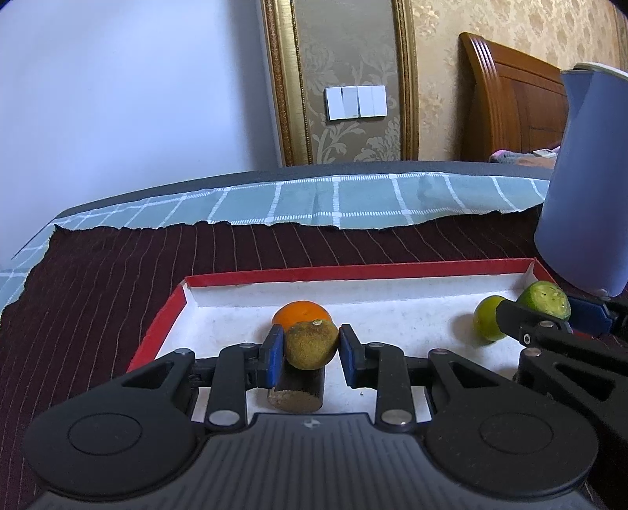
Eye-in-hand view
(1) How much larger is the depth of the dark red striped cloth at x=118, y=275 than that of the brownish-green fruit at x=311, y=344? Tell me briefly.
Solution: The gap is 17.6 centimeters.
